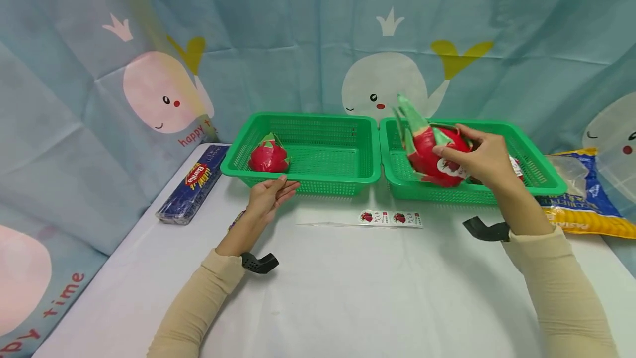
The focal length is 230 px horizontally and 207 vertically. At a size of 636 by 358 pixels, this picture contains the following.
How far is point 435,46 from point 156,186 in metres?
0.738

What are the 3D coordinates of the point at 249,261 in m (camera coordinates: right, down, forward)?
(-0.125, 0.152, 0.385)

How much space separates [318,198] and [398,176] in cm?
19.7

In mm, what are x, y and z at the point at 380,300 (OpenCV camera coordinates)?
(99, 238, 408)

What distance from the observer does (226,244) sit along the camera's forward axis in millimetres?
384

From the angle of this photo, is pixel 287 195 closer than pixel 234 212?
Yes

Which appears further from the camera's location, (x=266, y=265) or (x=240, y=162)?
(x=240, y=162)

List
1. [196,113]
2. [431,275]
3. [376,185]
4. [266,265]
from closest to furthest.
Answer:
[266,265]
[431,275]
[376,185]
[196,113]

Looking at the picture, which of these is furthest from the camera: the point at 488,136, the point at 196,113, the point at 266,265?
the point at 196,113

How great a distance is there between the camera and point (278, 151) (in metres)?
0.566

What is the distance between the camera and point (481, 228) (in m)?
0.363

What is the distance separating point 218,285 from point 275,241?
14.6cm

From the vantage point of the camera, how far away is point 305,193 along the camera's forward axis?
57.7cm

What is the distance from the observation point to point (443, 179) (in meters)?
0.388

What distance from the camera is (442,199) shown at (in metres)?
0.554

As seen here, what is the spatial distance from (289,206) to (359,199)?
0.169m

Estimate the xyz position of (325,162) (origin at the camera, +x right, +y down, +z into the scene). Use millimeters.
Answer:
(2, -51, 647)

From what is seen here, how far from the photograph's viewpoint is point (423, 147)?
1.299 ft

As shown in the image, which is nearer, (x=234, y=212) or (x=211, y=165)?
(x=234, y=212)

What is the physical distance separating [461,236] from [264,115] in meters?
0.585

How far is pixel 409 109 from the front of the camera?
0.414 meters

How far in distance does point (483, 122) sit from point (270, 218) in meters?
0.598

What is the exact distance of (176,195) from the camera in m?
0.529
